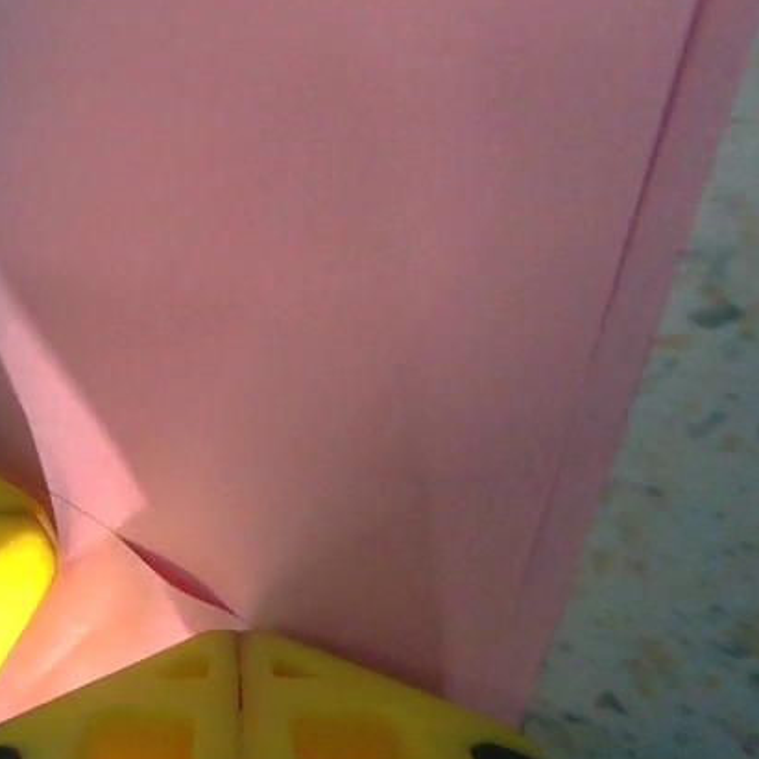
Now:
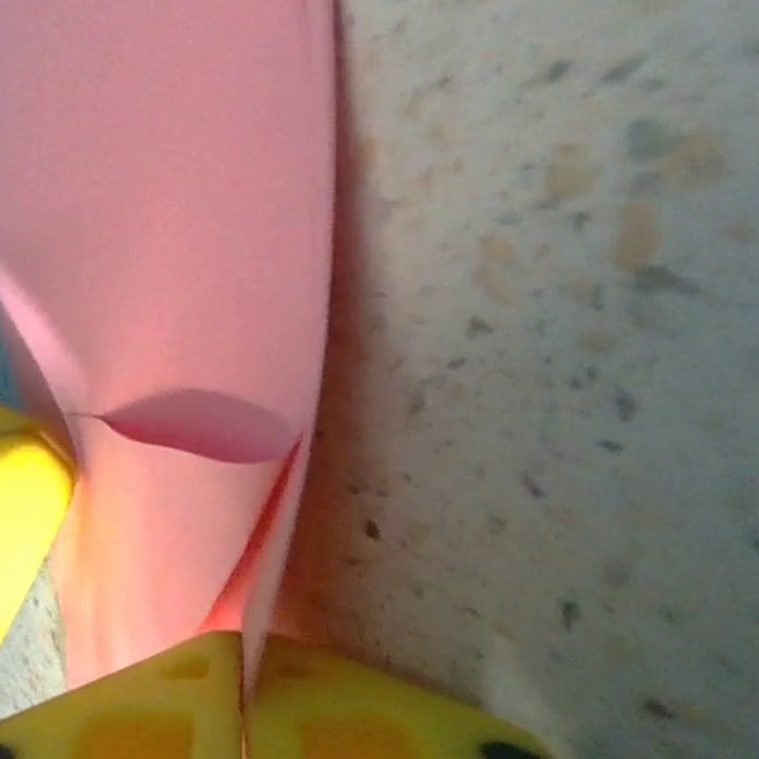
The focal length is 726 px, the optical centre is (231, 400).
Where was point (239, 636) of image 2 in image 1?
on the gripper
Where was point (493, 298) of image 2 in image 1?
[638, 689]
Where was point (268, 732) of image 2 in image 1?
on the gripper
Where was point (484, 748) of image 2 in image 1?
on the gripper
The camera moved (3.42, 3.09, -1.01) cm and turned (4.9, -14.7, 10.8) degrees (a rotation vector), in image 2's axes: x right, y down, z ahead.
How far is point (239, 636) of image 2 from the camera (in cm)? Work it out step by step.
In image 1: it moves with the camera, so can't triangulate
Depth by eye ≈ 8.8 cm
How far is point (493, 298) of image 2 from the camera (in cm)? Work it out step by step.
In image 1: (638, 689)
Lens distortion: small
Without the rotation = (638, 689) rotated by (-4.9, 14.7, -10.8) degrees = (1029, 715)
Shift in x = 1029 − 493 = 536 px
Pixels from centre = 1029 − 231 = 798 px
Depth = (focal length × move right − pixels from centre × move ahead) ÷ shift = (726 × 3.42 − 798 × (-1.01)) ÷ 536 = (2482.92 − (-805.98)) ÷ 536 = 3288.9 ÷ 536 = 6.1 cm
